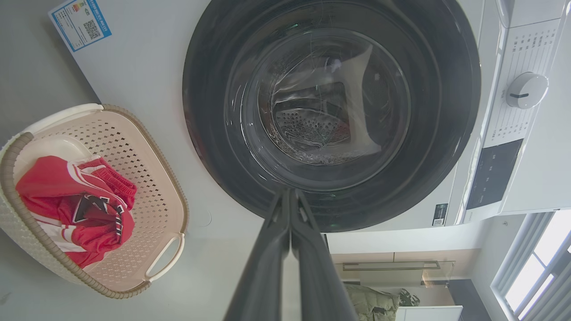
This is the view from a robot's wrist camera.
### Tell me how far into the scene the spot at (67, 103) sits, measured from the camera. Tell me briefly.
Around 14in.

